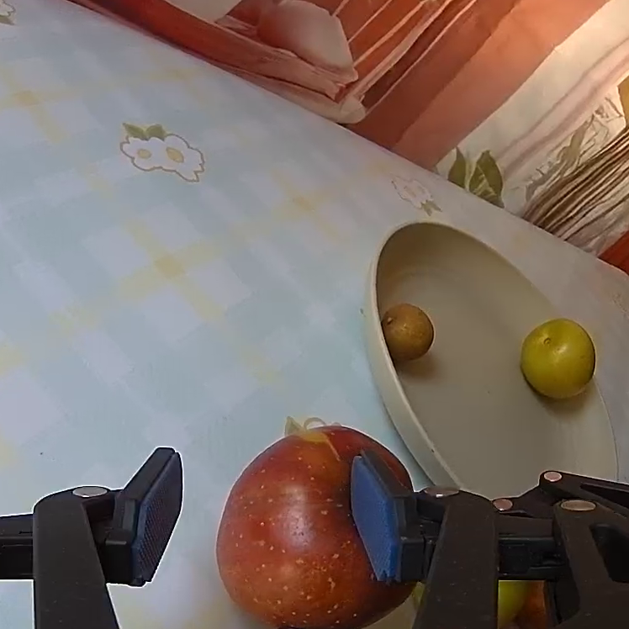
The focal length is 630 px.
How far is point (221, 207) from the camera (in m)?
0.297
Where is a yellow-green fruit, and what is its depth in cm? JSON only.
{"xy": [557, 358], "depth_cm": 33.2}
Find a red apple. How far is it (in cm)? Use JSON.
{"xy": [308, 537], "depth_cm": 13.9}
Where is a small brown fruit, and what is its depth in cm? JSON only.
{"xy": [409, 331], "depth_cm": 27.9}
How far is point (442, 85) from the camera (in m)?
0.542
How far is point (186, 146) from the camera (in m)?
0.310
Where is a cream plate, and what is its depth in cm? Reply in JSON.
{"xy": [455, 420], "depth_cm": 29.7}
